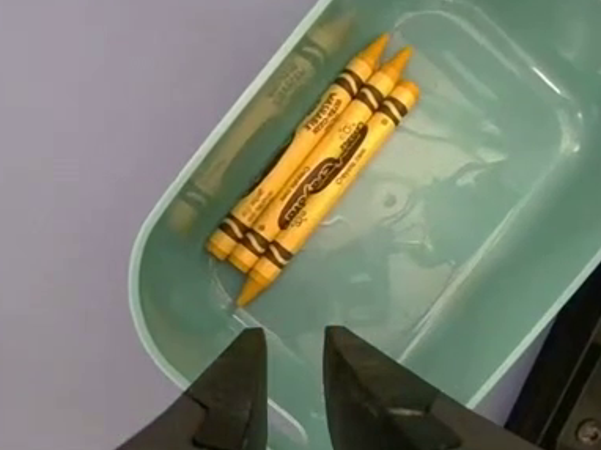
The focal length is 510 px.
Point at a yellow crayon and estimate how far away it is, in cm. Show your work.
Position in the image: (361, 66)
Opposite edges: (214, 253), (387, 35)
Size in pixels = √((387 - 214)² + (253 - 35)²) = 278 px
Actual size ≈ 9.2 cm
Distance from the camera = focal length · actual size / size in pixels = 510 · 9.2 / 278 = 16.9 cm
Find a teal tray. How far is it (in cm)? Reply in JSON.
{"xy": [586, 77], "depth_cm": 16.3}
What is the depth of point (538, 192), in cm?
17.4
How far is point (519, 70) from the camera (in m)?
0.171
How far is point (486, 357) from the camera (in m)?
0.148
